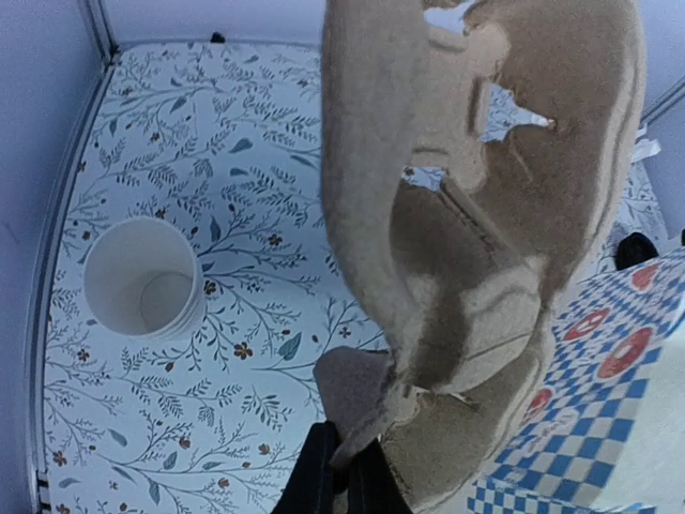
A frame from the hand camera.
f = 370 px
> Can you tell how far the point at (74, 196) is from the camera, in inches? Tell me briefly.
The estimated depth of the point at (74, 196) from the camera is 14.4 in.
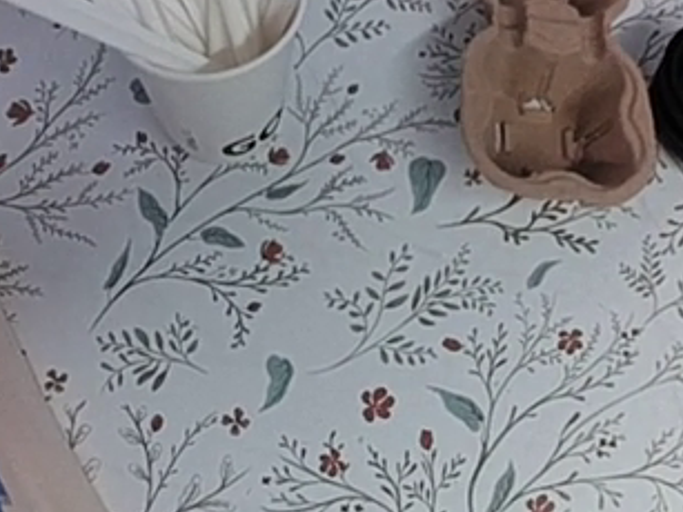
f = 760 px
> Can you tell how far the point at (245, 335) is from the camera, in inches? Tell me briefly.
The estimated depth of the point at (245, 335) from the camera is 14.6 in.
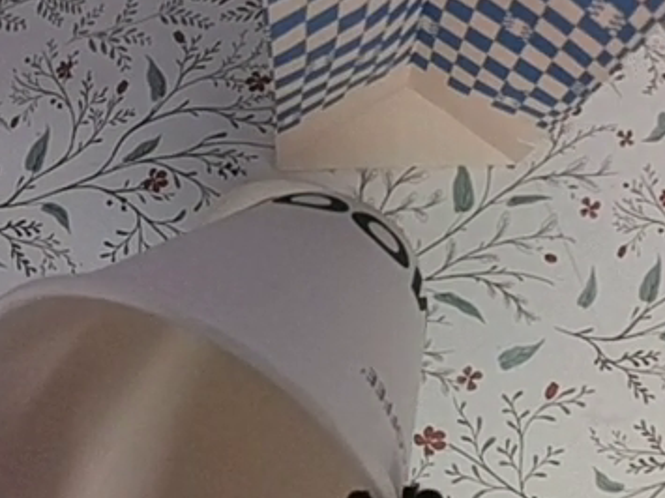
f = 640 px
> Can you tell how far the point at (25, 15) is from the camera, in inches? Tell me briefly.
The estimated depth of the point at (25, 15) from the camera is 16.0 in.
